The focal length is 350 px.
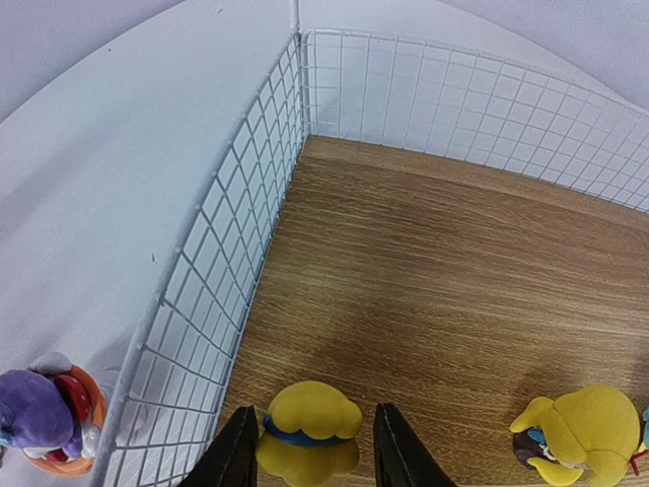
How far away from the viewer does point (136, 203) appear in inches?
7.80

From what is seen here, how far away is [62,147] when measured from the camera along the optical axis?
23.3 cm

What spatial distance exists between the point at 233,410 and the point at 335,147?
14.9 cm

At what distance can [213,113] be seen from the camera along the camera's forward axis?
237 mm

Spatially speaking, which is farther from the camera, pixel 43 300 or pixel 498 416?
pixel 43 300

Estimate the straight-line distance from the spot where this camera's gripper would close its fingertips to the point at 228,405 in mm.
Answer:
53

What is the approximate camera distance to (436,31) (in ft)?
0.985

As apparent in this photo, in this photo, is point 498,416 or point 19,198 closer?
point 498,416

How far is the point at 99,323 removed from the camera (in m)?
0.159

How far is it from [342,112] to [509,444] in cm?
21.8

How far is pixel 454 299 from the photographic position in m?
0.149

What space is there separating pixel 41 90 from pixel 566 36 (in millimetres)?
608

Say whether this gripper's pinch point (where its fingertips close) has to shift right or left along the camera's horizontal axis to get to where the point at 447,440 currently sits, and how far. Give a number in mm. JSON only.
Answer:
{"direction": "right", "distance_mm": 53}

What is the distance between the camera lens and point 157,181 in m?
0.206

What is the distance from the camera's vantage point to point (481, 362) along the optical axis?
0.440 feet

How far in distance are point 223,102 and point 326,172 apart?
115 millimetres

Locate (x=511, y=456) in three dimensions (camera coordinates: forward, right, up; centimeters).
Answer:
(11.2, 8.2, -8.9)

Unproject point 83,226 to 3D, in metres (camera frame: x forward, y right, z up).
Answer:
(0.191, -0.151, 0.011)

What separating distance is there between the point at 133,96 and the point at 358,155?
0.690ft

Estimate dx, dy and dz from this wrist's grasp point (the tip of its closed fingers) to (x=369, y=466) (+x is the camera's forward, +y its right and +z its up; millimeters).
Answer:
(23, 21, -34)

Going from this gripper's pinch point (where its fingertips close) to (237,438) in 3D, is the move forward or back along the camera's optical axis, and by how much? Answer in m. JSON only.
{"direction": "back", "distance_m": 0.018}

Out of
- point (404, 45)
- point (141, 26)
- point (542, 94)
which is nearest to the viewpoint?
point (542, 94)

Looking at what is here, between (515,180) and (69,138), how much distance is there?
340 mm

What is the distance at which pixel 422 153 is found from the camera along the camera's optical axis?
0.643ft

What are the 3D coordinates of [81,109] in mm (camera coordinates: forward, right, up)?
(258, -220, 126)

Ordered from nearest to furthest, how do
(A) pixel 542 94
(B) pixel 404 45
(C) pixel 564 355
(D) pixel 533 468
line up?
(D) pixel 533 468 < (C) pixel 564 355 < (A) pixel 542 94 < (B) pixel 404 45

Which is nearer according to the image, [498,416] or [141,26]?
[498,416]
